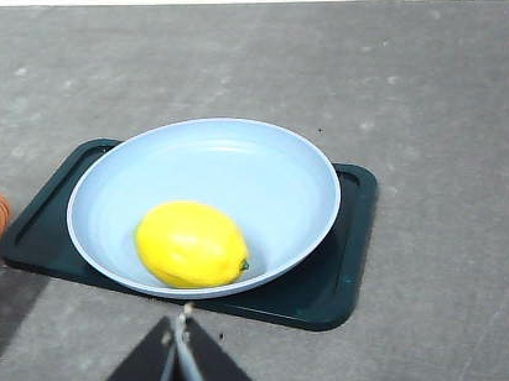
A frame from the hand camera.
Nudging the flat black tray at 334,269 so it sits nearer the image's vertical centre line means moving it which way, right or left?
Left.
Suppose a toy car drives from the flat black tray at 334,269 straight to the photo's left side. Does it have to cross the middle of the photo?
Yes.
